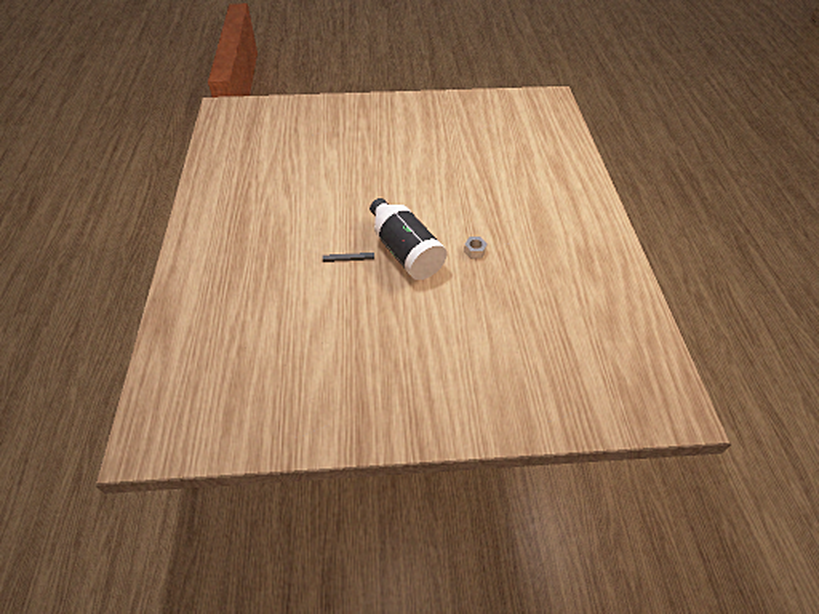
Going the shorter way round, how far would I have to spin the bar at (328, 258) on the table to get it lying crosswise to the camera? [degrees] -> 5 deg
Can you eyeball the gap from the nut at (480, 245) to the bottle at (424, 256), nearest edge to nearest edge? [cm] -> 4.8 cm
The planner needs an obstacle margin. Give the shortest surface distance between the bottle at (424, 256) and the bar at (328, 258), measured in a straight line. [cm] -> 2.0 cm
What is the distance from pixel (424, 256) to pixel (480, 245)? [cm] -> 12.2 cm
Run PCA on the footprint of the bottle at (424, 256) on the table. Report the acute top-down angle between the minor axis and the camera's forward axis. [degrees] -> 58 deg
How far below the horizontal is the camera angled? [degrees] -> 51 deg
